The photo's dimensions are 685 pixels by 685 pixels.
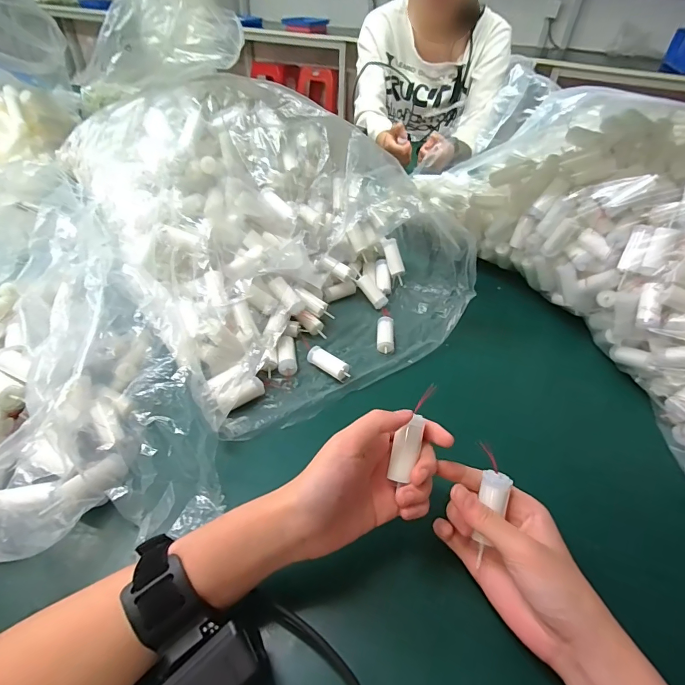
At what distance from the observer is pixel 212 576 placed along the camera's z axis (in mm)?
247

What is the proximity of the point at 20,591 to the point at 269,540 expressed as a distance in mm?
224

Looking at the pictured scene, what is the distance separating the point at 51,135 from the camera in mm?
728

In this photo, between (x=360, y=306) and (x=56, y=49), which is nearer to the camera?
(x=360, y=306)

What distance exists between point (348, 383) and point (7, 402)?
1.003ft

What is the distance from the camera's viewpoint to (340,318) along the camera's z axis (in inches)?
21.32

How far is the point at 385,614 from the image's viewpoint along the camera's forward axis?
29.8 centimetres

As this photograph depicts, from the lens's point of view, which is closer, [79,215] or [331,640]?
[331,640]

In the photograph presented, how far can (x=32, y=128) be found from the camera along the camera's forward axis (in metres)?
0.680

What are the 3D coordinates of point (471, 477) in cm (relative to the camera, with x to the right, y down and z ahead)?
(9.8, 10.2, 30.8)

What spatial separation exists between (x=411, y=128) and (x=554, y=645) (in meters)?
1.263

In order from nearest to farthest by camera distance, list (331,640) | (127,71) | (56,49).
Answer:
1. (331,640)
2. (56,49)
3. (127,71)

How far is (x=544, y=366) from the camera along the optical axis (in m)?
0.512

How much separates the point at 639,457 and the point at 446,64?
1098 mm

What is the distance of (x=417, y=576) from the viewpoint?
0.312 m

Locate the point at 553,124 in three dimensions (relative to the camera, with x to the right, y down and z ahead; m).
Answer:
(0.296, -0.306, 0.570)

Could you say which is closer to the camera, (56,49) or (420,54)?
(56,49)

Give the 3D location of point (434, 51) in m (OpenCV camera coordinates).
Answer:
(0.243, -0.773, 1.078)

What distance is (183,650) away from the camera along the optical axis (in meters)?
0.238

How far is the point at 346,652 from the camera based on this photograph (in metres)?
0.280

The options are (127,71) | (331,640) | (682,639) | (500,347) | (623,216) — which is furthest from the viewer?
(127,71)

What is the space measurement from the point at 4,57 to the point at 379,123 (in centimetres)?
77.8

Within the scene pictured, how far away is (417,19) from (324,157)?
85.5cm
